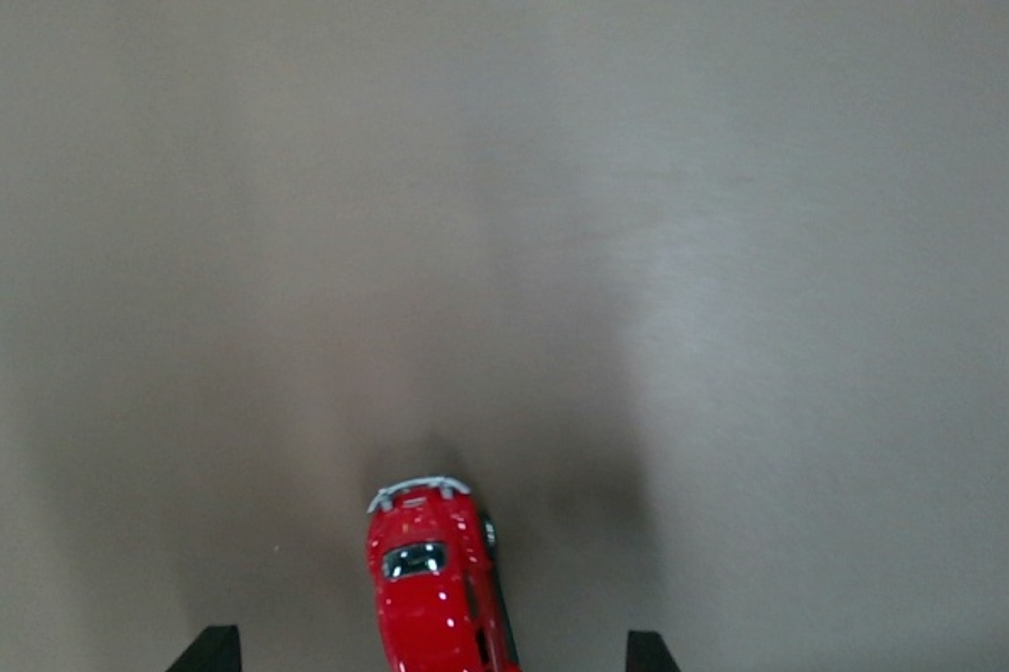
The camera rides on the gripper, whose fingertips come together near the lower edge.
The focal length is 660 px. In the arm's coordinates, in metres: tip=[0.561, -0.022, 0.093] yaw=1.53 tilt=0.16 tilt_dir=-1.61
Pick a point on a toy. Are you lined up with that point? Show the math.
Toy: pixel (432, 542)
Going straight down, the gripper lands at: (484, 550)
Offset right in the picture ~ -0.017 m
Offset up in the picture ~ 0.005 m
Picture right, in the arm's axes = (cos(yaw), sin(yaw)) = (cos(1.53), sin(1.53)) = (0.041, 0.999)
Picture up, in the arm's axes = (-sin(yaw), cos(yaw)) = (-0.999, 0.041)
Move = offset right * picture right + offset up * picture up = -0.017 * (0.041, 0.999) + 0.005 * (-0.999, 0.041) = (-0.006, -0.017) m
Target = tip + move = (0.561, -0.022) + (-0.006, -0.017) = (0.555, -0.039) m
Distance to move = sqrt((-0.006)**2 + (-0.017)**2) = 0.018 m
Lined up (within 0.02 m)? 0.018 < 0.02, so yes
